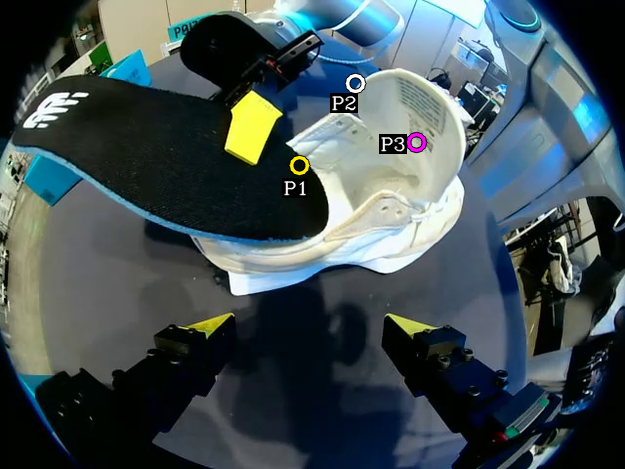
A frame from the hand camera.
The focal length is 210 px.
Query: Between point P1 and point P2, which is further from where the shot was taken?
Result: Point P2.
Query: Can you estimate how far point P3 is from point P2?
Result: It's about 36.8 cm.
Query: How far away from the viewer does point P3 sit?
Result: Roughly 10.6 cm.
